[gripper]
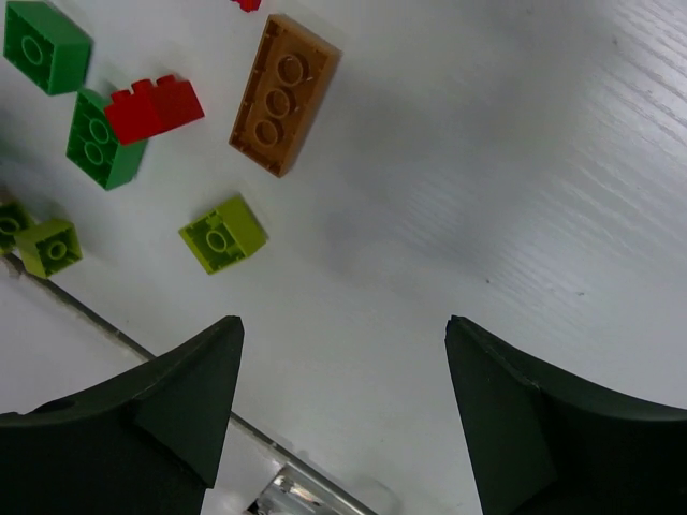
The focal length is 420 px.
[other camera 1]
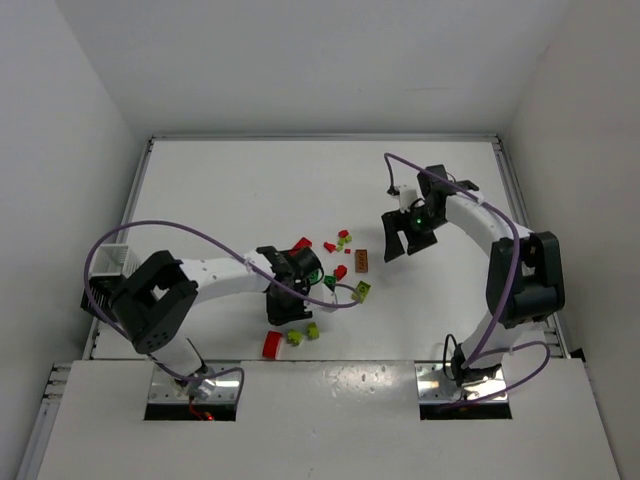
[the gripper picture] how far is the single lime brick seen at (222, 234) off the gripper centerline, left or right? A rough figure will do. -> 7 centimetres left
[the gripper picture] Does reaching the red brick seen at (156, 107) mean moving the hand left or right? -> left
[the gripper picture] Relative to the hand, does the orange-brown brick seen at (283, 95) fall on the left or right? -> left
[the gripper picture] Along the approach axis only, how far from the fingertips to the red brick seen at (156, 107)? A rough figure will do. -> 10 centimetres
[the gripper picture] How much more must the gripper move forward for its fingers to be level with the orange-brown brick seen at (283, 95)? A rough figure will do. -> 10 centimetres
